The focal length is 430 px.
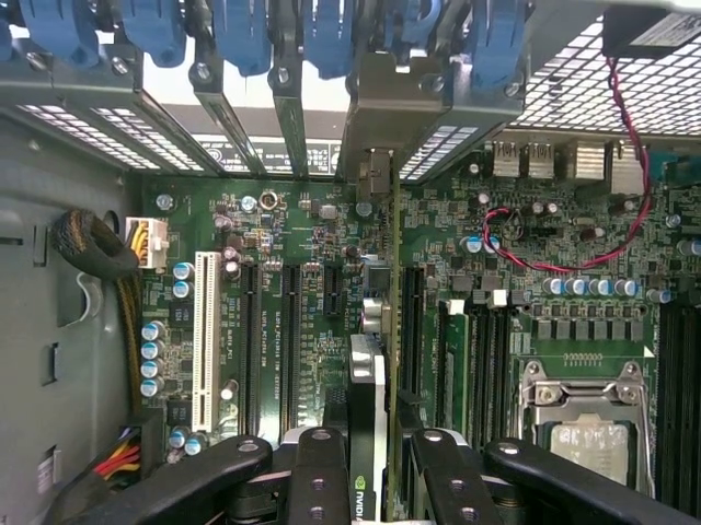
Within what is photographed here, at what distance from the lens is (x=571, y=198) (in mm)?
228

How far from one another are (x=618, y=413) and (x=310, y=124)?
21.9 centimetres

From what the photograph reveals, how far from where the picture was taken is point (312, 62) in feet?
0.343

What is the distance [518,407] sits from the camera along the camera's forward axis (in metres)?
0.227

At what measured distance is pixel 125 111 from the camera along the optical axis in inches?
4.87

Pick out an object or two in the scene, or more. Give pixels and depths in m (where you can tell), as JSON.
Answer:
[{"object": "motherboard", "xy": [273, 218], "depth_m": 0.220}, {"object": "gpu", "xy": [368, 372]}]

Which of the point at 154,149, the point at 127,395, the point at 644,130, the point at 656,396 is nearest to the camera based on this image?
the point at 154,149

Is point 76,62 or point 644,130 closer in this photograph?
point 76,62

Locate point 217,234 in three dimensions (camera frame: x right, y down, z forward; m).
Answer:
(-0.067, -0.017, 0.217)

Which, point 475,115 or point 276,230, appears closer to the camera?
point 475,115

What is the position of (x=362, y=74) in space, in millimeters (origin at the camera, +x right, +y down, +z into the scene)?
(3, -49, 110)

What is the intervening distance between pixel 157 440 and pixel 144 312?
2.44 inches

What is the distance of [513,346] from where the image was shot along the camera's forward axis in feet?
0.747

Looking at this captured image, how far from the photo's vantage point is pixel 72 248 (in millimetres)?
152

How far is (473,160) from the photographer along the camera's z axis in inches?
8.49

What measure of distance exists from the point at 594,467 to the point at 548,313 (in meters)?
0.084

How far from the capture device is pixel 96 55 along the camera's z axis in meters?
0.104

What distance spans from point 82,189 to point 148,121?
0.198ft
